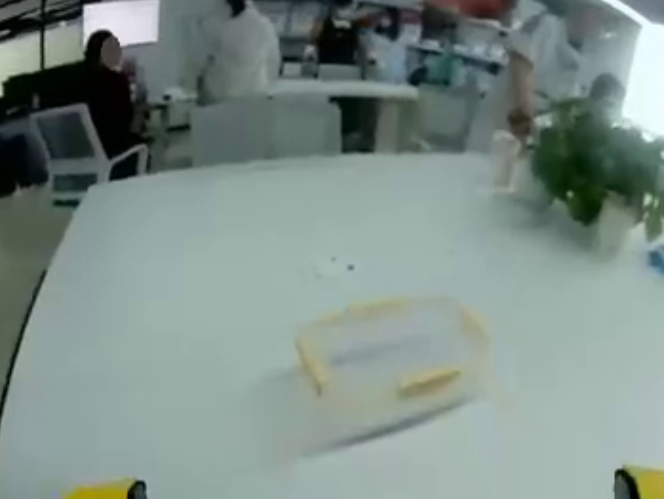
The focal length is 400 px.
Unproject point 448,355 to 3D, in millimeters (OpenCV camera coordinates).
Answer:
(136, 124, 451)

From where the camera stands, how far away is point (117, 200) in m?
0.865

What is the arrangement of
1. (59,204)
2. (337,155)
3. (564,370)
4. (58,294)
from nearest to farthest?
1. (564,370)
2. (58,294)
3. (337,155)
4. (59,204)

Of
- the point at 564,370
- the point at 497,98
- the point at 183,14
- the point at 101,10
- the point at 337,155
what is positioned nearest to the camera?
the point at 564,370

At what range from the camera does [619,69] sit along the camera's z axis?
366.9 cm

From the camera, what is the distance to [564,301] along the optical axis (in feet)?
1.835

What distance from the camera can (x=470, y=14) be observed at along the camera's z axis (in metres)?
4.692

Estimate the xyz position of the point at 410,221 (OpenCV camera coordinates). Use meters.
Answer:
(0.153, -0.056, 0.787)

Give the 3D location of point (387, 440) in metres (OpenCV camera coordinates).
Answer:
(0.049, 0.179, 0.346)

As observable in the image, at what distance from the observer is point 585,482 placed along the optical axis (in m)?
0.283

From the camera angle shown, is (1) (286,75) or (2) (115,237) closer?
(2) (115,237)

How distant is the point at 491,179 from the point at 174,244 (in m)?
0.826

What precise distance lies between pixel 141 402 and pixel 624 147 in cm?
91.3

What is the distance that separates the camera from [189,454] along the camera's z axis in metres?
0.323

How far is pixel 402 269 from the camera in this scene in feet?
2.047

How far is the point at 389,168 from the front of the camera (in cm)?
110.5

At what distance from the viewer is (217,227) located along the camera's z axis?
0.735 metres

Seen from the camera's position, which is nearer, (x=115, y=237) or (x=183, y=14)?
(x=115, y=237)

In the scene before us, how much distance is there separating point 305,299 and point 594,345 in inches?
16.24

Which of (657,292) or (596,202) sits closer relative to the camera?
(657,292)

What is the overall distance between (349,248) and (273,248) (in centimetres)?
12.7

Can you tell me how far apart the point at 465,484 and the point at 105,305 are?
0.512m

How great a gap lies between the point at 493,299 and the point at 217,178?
0.726 metres
